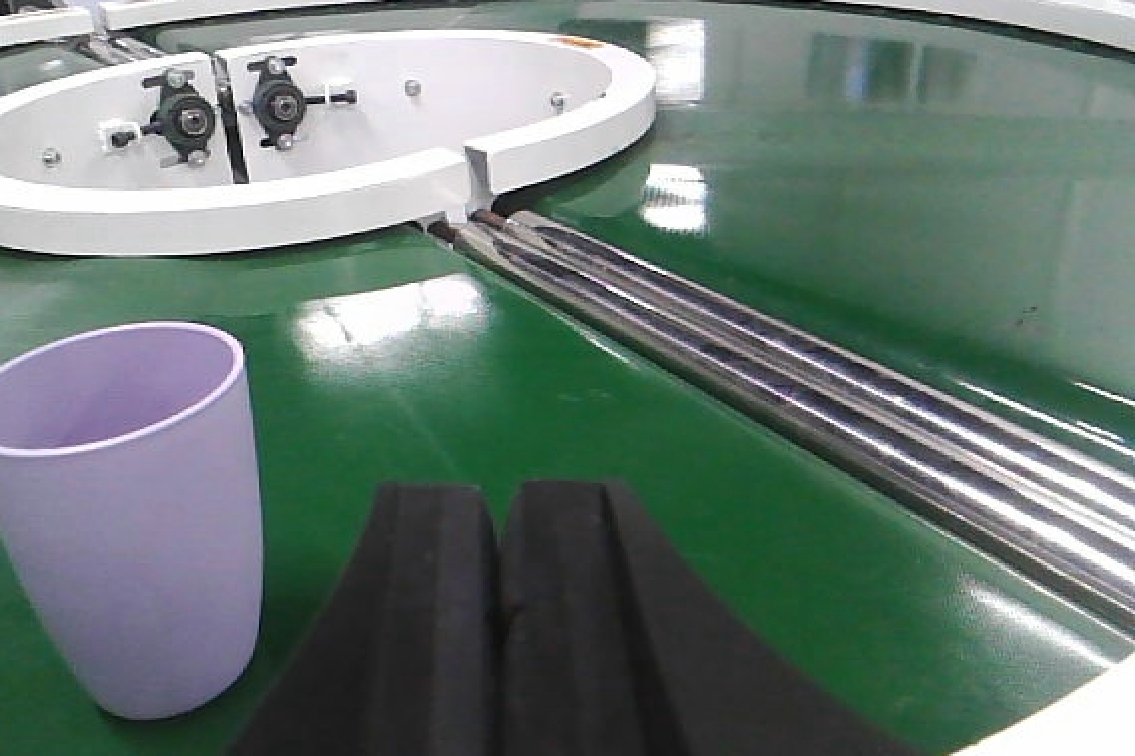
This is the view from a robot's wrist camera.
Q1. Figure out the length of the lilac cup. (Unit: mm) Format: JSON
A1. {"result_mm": 121}

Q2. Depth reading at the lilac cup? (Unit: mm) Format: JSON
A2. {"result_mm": 268}

